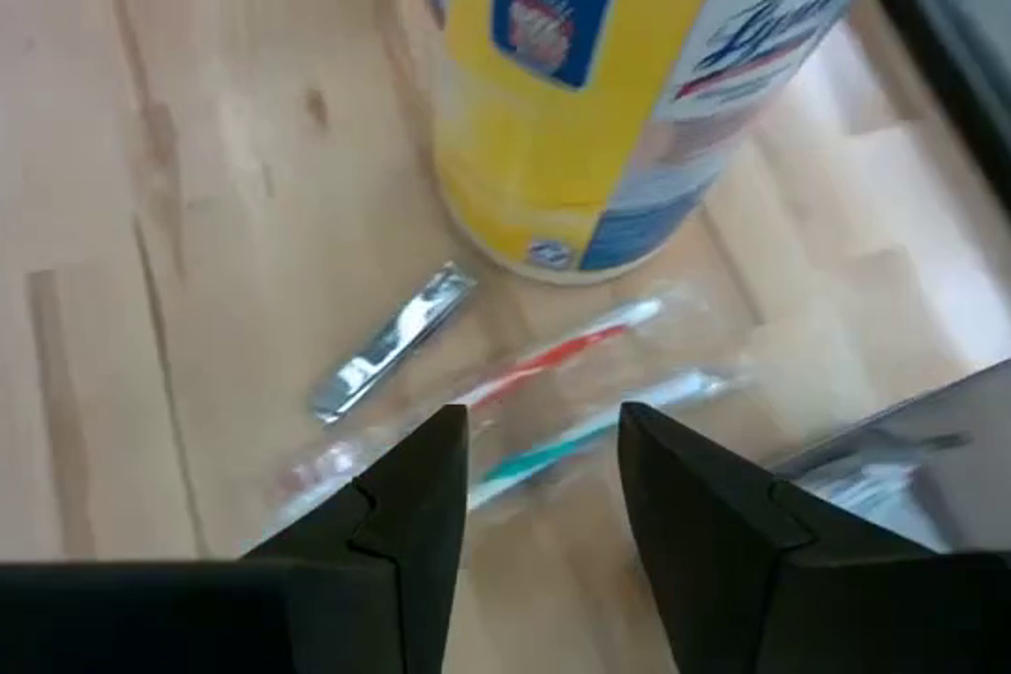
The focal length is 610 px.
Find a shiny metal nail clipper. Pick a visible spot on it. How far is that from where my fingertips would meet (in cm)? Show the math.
Where the fingertips would meet: at (557, 440), depth: about 10.9 cm
Shiny metal nail clipper: at (429, 307), depth: about 24.1 cm
Ahead = object depth - fingertip depth = 24.1 - 10.9 = 13.2 cm
Right of the fingertips: about -3.8 cm
Down from the fingertips: about -3.0 cm
Total distance = sqrt(ahead^2 + right^2 + down^2) = sqrt(13.2^2 + (-3.8)^2 + (-3.0)^2) = 14.1 cm
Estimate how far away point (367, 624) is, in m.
0.050
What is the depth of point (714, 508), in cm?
7.1
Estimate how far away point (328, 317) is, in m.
0.239
